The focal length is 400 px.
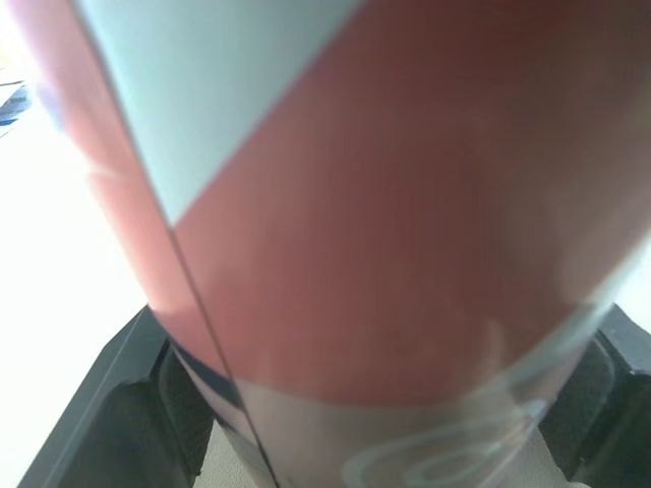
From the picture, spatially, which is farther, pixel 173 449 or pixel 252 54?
pixel 173 449

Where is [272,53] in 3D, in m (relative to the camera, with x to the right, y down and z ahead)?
(-0.005, -0.019, 0.039)

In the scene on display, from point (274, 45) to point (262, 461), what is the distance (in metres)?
0.061

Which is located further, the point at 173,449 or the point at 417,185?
the point at 173,449

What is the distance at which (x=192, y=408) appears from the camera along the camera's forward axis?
0.218 feet

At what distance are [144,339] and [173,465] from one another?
22 millimetres

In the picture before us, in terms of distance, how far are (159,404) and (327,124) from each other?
4.9 centimetres

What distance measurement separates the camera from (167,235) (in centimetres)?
5.1

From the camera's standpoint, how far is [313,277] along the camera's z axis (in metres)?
0.048

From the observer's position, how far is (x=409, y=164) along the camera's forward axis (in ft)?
0.137

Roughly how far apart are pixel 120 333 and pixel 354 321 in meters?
0.041

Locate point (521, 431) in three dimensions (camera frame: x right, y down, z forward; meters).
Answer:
(0.032, 0.030, 0.064)

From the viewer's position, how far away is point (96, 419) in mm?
55

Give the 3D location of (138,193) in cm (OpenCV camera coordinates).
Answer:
(-2.4, -0.6, 5.0)

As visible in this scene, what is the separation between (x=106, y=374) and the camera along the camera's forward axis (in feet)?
0.194

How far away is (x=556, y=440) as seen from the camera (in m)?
0.066

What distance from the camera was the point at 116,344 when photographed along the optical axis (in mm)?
63

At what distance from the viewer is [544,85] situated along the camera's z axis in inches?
1.56

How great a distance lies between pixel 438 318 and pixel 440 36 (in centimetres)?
3.2
